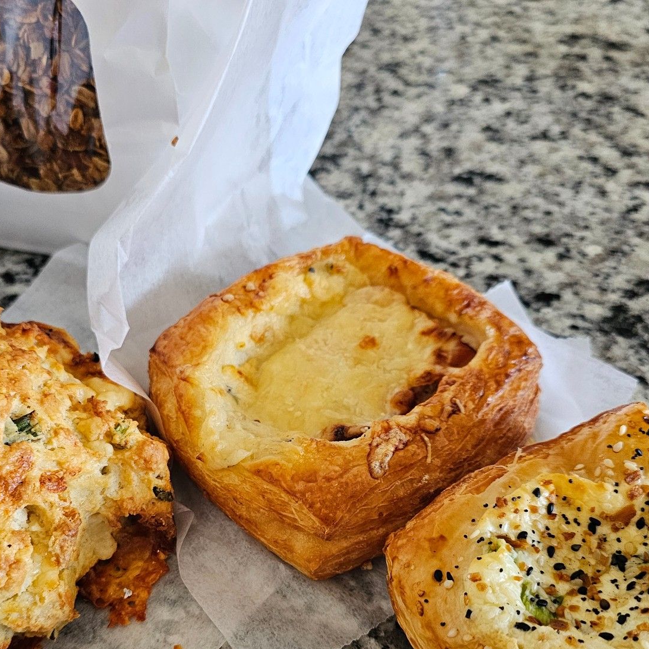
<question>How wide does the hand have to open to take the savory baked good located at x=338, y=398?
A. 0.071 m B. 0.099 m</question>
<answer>B.</answer>
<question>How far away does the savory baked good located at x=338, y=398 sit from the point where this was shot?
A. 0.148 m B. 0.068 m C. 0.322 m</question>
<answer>C.</answer>
